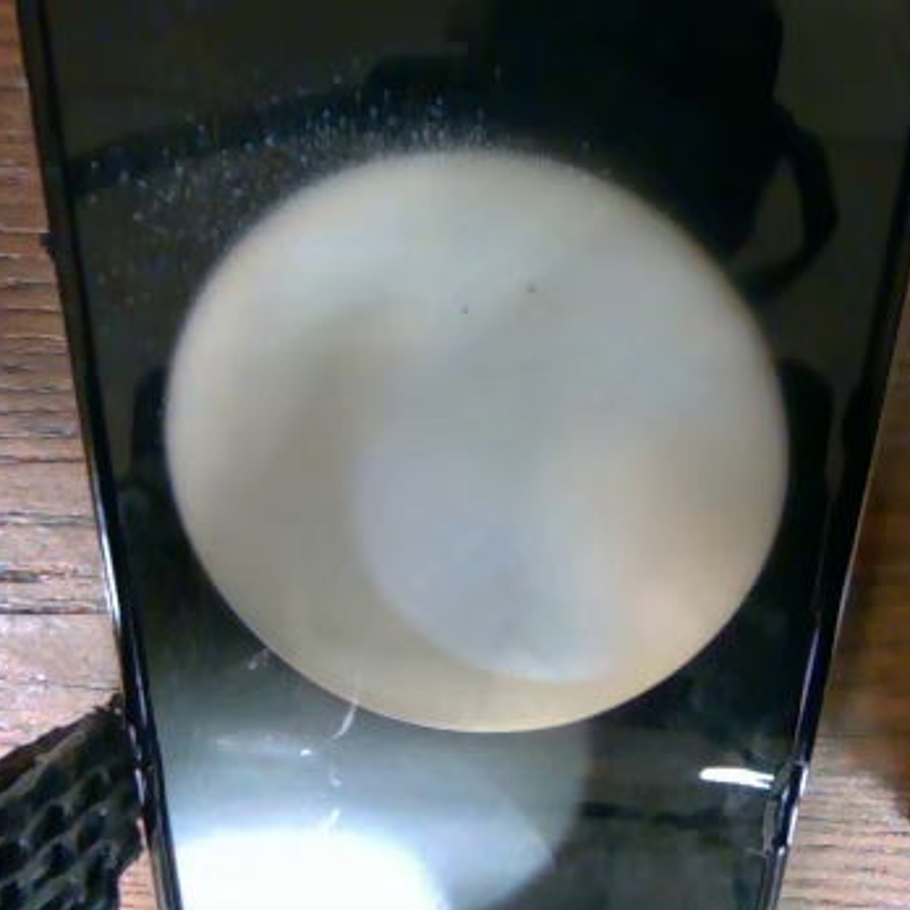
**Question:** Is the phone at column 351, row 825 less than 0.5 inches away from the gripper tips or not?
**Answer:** no

